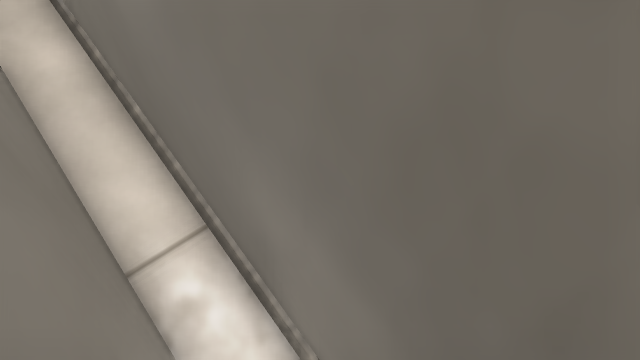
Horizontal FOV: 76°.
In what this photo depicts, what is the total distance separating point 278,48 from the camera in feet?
0.402

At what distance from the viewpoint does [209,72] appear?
0.187 m

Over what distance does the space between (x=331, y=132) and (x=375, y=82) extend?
32 mm

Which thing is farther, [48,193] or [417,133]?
[48,193]

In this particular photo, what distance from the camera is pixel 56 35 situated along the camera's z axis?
1.838 ft

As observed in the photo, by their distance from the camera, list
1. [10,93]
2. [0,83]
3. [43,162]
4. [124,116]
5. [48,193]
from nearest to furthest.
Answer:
[48,193]
[43,162]
[0,83]
[10,93]
[124,116]

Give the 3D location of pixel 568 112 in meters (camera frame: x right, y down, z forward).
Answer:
(0.037, -0.010, 0.061)

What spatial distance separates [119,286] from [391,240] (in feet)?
0.972

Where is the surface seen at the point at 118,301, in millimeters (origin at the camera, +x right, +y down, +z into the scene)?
(-145, 87, 298)

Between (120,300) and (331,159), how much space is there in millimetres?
252

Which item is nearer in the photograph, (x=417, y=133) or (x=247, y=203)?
(x=417, y=133)

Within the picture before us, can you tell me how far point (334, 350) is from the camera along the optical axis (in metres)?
0.282

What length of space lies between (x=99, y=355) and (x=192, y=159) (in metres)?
0.191

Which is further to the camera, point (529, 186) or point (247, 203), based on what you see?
point (247, 203)

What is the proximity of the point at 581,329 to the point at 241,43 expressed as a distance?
125mm

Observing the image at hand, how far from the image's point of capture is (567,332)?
0.086 m

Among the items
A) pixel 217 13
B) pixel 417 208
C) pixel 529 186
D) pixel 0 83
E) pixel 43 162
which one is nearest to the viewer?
pixel 529 186

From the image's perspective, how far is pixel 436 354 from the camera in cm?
14.6

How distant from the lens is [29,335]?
12.3 cm

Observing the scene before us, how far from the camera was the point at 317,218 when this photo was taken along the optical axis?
0.172 meters

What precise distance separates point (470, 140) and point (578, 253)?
27 millimetres

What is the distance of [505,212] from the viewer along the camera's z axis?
0.269ft

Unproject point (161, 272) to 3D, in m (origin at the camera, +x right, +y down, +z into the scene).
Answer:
(-0.167, 0.097, 0.435)
